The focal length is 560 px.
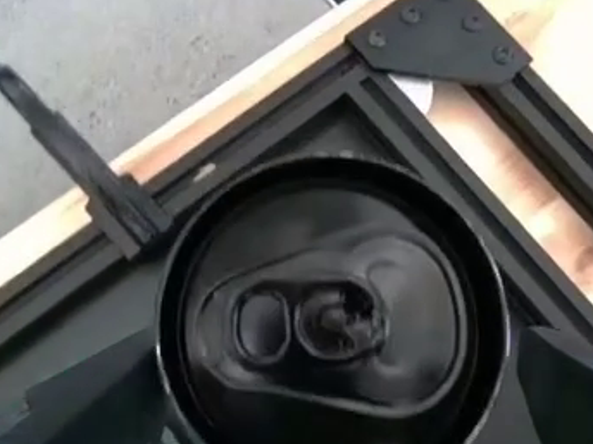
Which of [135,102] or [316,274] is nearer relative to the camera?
[316,274]

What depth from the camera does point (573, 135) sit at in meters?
0.255

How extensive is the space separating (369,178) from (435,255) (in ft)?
0.058

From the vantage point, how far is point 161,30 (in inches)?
44.78

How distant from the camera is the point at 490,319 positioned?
94mm

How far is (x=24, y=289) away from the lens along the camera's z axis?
0.745ft

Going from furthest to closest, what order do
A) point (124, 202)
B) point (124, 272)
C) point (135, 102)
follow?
point (135, 102)
point (124, 272)
point (124, 202)

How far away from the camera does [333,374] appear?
92 mm

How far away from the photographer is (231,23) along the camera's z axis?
1.146 metres

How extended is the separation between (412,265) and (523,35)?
0.230 m

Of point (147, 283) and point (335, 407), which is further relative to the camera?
point (147, 283)

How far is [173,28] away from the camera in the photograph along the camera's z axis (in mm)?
1139

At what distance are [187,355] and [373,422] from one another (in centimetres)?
3.3

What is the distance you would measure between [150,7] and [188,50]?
0.424 feet

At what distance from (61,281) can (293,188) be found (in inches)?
6.26

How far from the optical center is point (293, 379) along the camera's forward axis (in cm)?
9.2

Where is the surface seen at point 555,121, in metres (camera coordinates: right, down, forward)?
(0.118, -0.045, 0.256)

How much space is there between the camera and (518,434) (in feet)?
0.775

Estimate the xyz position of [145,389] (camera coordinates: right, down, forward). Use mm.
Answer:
(-25, 28, 92)

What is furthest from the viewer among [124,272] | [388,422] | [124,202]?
[124,272]

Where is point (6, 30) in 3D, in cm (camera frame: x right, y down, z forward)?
(-58.3, -38.4, 113.0)

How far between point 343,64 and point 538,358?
0.597ft

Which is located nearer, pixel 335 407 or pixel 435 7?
pixel 335 407
